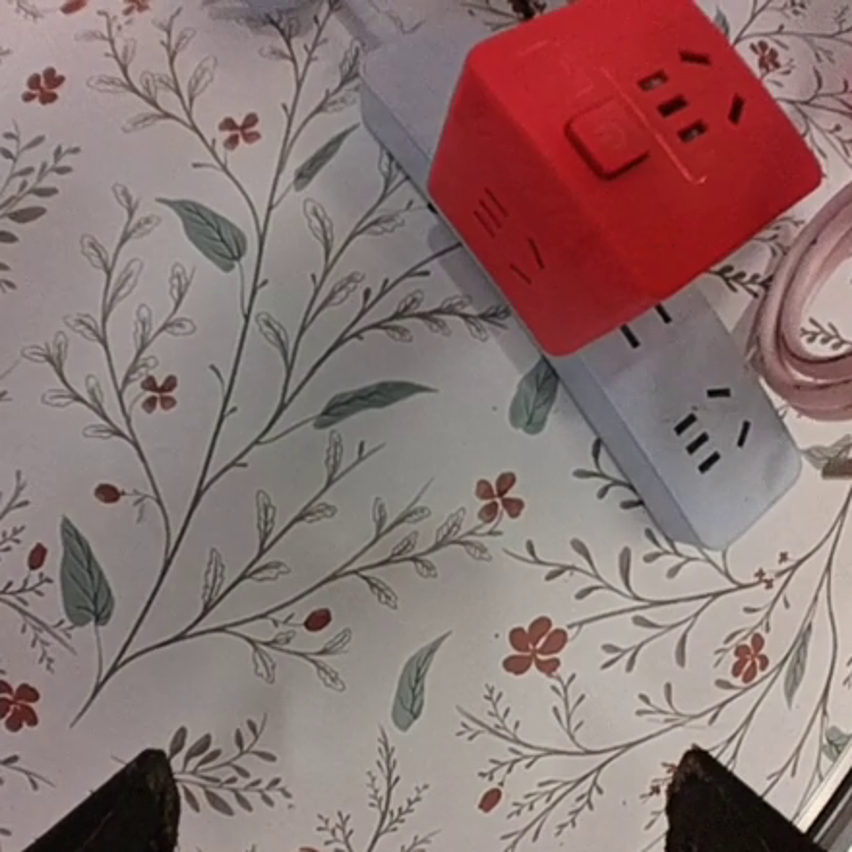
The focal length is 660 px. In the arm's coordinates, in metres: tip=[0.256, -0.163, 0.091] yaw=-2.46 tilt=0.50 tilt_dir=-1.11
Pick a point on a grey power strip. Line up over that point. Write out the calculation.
Grey power strip: at (667, 392)
Spot straight below the gripper: (387, 656)
Gap right in the image ≈ 0.073 m
Gap up in the image ≈ 0.074 m
Image right, in the arm's axes = (cos(yaw), sin(yaw)) = (cos(-2.46), sin(-2.46)) = (-0.777, -0.630)
Image up, in the arm's axes = (-sin(yaw), cos(yaw)) = (0.630, -0.777)
Move = gap right × image right + gap up × image up = 0.073 × (-0.777, -0.630) + 0.074 × (0.630, -0.777) = (-0.010, -0.103) m
New position = tip + move = (0.256, -0.163) + (-0.010, -0.103) = (0.246, -0.266) m
Length of the move = √((-0.010)² + (-0.103)²) = 0.103 m
Lined up before moving (within 0.02 m)? 0.103 ≥ 0.02, so no
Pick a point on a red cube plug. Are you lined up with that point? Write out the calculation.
Red cube plug: at (614, 153)
Spot straight below the gripper: (387, 656)
Gap right in the image ≈ 0.035 m
Gap up in the image ≈ 0.107 m
Image right, in the arm's axes = (cos(yaw), sin(yaw)) = (cos(-2.46), sin(-2.46)) = (-0.777, -0.630)
Image up, in the arm's axes = (-sin(yaw), cos(yaw)) = (0.630, -0.777)
Move = gap right × image right + gap up × image up = 0.035 × (-0.777, -0.630) + 0.107 × (0.630, -0.777) = (0.040, -0.105) m
New position = tip + move = (0.256, -0.163) + (0.040, -0.105) = (0.296, -0.268) m
Length of the move = √(0.040² + (-0.105)²) = 0.112 m
Lined up (within 0.02 m)? 0.112 ≥ 0.02, so no
